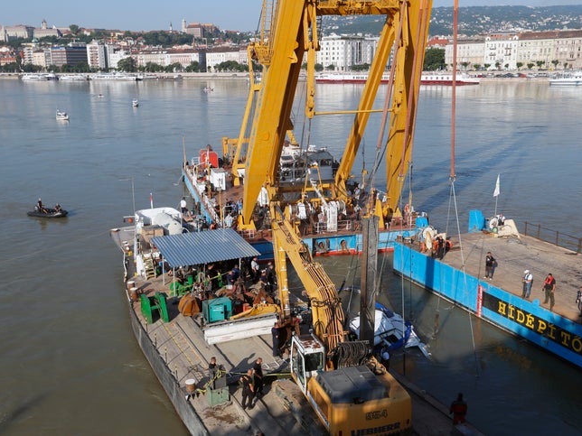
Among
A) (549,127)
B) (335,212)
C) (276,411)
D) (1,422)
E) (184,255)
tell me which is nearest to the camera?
(276,411)

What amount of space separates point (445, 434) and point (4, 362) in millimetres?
14542

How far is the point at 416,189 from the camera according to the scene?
42627mm

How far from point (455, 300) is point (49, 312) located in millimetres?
16338

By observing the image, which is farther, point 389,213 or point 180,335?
point 389,213

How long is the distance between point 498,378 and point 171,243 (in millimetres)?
12095

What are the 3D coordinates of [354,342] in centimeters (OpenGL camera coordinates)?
(145, -283, -1274)

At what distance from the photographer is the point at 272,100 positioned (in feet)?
72.9

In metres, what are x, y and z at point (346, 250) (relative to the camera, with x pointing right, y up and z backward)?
(2.82, -1.65, -28.47)

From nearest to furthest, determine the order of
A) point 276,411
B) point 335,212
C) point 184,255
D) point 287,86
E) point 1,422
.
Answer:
point 276,411
point 1,422
point 184,255
point 287,86
point 335,212

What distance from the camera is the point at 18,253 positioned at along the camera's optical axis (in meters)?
29.8

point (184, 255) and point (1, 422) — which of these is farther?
point (184, 255)

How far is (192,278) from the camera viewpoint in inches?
793

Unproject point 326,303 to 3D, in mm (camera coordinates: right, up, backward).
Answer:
(898, -2159, -14104)

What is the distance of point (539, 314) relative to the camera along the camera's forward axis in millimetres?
18338

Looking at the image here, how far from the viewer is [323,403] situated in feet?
37.0

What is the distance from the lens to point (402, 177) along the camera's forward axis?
19.0 metres

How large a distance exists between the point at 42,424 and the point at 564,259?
19746 mm

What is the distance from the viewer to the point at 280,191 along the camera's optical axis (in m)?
28.3

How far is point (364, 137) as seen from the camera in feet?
215

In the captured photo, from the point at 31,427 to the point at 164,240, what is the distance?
7.75 m

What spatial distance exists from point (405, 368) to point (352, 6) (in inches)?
545

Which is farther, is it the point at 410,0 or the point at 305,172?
the point at 305,172
